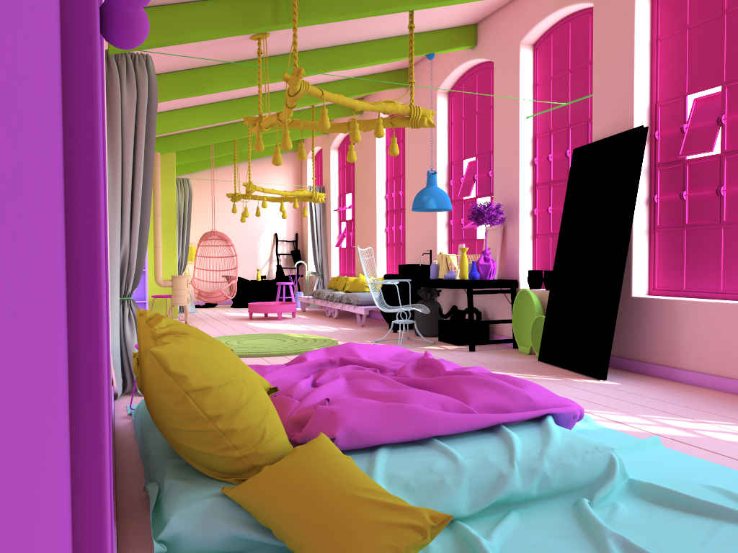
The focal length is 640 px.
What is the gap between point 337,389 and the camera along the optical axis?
3.30 meters

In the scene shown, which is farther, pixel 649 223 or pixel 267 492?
pixel 649 223

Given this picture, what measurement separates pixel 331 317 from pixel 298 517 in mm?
9708

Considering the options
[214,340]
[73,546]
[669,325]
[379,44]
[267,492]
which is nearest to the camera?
[73,546]

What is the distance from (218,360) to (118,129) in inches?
135

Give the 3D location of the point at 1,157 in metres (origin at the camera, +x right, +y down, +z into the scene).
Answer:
(-0.10, -0.03, 0.18)

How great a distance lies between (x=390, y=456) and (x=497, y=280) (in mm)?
5007

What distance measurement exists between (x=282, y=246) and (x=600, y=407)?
1213 cm

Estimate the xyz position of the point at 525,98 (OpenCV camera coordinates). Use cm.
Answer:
(184, -219, 752)

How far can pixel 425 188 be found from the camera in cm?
815

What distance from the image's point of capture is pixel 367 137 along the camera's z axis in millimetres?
11881

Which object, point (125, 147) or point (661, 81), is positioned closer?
point (125, 147)

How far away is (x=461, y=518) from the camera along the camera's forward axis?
2.53 m

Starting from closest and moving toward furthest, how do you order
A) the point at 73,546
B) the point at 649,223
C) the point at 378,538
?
the point at 73,546 < the point at 378,538 < the point at 649,223

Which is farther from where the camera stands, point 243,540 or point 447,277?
point 447,277

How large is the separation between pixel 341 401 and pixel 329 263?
11341mm

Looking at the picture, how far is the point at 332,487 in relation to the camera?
7.05 ft

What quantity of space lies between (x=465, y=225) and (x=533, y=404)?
19.9ft

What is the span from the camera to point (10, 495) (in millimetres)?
179

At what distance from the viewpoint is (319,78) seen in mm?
9233

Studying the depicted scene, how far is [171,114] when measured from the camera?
886cm

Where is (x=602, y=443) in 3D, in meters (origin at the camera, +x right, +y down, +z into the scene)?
(1.07, 0.74, 2.94)

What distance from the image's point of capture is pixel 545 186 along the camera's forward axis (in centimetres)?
739
